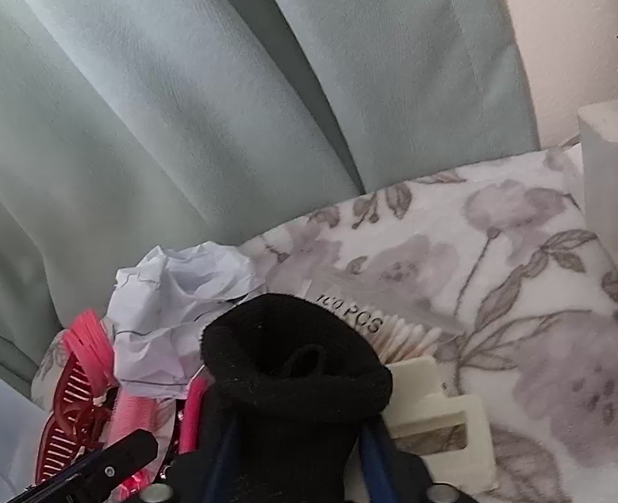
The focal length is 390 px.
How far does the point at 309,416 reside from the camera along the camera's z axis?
94 millimetres

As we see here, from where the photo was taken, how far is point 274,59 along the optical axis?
19.1 cm

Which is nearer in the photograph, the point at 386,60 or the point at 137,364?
the point at 137,364

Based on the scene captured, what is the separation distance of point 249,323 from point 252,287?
0.300ft

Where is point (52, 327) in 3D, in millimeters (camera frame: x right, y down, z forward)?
(-340, 88, 425)

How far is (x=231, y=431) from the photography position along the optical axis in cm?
9.5

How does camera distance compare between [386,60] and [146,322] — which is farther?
[386,60]

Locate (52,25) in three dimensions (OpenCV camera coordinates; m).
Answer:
(-0.138, -0.135, 0.155)

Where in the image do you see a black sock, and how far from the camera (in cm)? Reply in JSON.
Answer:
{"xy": [294, 416], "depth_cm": 9.4}

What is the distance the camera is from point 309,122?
217 millimetres

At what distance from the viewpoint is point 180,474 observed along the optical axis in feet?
0.24

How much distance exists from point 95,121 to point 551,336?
0.29 metres

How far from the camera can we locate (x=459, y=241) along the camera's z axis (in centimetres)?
20.3

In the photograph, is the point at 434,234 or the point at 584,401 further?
the point at 434,234

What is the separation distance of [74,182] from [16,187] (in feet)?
0.20

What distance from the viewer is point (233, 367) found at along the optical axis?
0.335 ft

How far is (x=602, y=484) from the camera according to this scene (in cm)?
8.4

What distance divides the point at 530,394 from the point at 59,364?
0.47 metres
